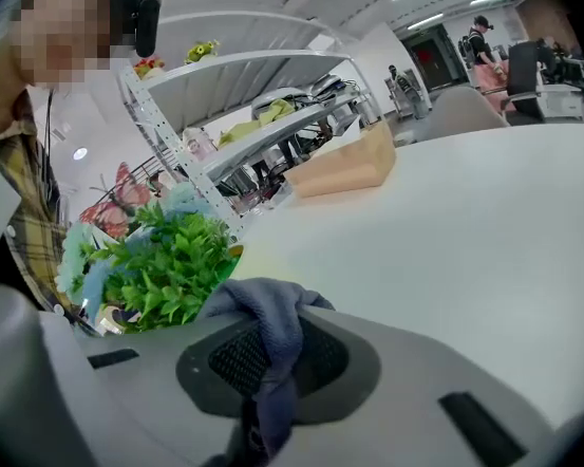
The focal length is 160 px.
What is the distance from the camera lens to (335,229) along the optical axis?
8.79 inches

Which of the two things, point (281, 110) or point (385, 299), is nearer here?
point (385, 299)

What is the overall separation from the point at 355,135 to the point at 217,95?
1.040 meters

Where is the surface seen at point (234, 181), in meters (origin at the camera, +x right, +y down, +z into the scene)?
(-2.040, -1.885, 5.333)

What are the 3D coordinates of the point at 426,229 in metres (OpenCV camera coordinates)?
(0.131, -0.003, 0.131)

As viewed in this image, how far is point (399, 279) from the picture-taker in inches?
4.51

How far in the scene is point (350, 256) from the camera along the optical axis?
0.168m

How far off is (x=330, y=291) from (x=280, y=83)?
1683 mm

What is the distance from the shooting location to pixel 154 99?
410mm

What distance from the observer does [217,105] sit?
873mm

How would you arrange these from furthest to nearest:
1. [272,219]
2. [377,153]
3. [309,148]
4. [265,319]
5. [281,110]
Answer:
[309,148] > [281,110] > [272,219] > [377,153] > [265,319]

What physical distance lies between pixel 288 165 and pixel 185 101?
0.775 meters

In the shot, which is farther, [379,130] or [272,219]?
[272,219]

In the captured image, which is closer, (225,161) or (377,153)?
(377,153)

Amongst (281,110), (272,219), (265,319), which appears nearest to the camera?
(265,319)

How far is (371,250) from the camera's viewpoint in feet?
0.512

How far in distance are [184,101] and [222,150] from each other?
1.676 ft

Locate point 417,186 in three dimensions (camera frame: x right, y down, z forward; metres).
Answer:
(0.174, -0.063, 0.185)

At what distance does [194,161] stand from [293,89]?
0.851m

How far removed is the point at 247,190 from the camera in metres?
5.491

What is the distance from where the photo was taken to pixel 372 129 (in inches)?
9.22

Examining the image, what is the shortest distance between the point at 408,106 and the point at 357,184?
530.3 centimetres

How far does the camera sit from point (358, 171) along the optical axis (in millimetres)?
249
